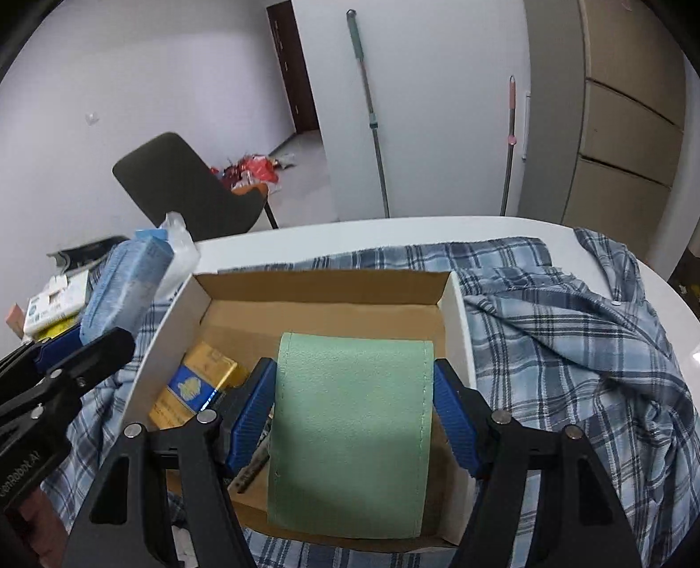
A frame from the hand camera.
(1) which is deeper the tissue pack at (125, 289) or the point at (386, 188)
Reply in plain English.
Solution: Between the point at (386, 188) and the tissue pack at (125, 289), the one that lies farther from the camera is the point at (386, 188).
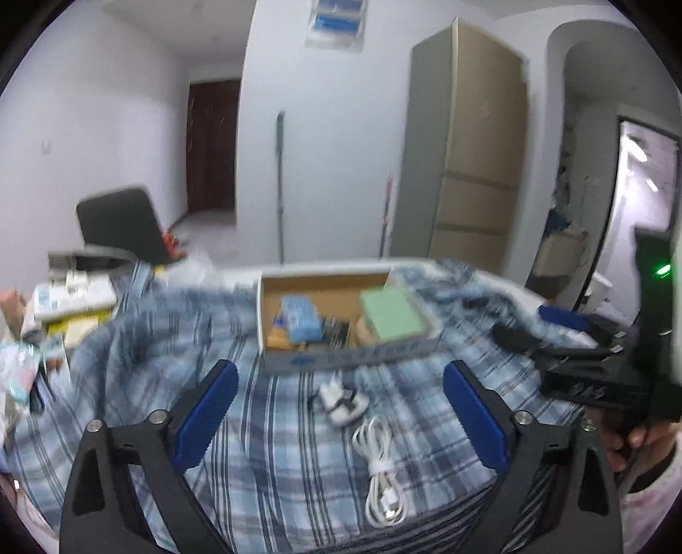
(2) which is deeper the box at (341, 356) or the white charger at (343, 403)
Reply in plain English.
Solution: Between the white charger at (343, 403) and the box at (341, 356), the one that lies farther from the camera is the box.
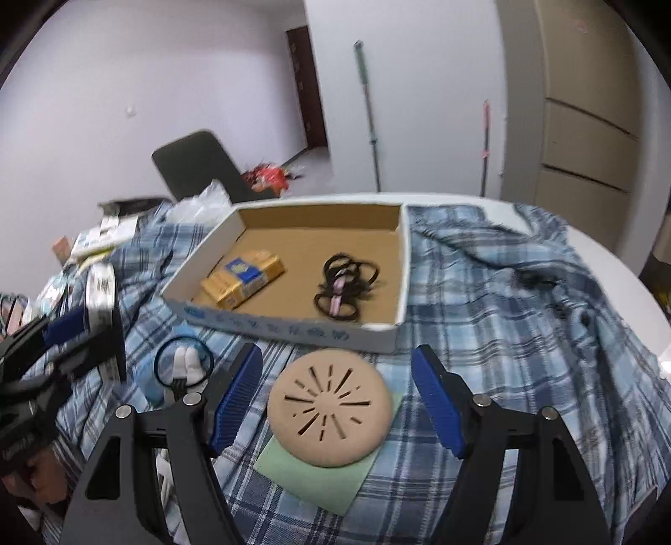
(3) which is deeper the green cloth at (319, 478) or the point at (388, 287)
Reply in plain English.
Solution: Between the point at (388, 287) and the green cloth at (319, 478), the one that lies farther from the camera is the point at (388, 287).
